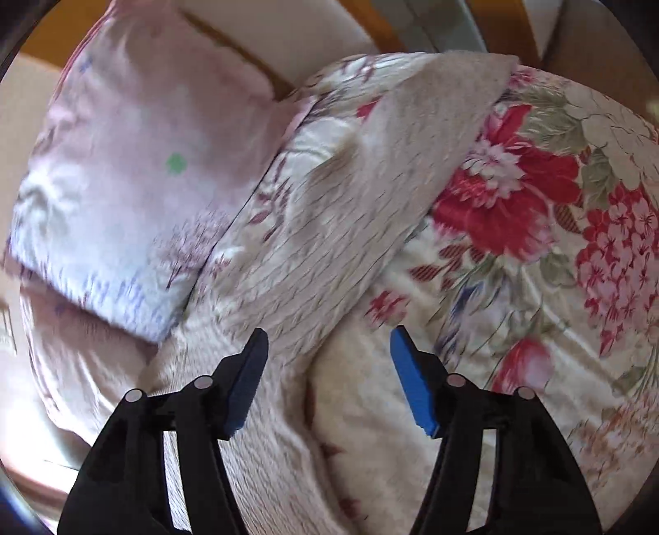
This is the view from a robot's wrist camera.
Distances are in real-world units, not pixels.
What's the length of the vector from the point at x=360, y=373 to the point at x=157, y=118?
29 centimetres
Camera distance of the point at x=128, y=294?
27 centimetres
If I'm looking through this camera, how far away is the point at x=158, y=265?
27 centimetres
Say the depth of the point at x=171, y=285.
30 centimetres
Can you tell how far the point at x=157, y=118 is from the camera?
18 centimetres
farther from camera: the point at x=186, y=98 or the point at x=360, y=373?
the point at x=186, y=98
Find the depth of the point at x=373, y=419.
14 centimetres
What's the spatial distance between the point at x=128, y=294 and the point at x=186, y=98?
26 centimetres
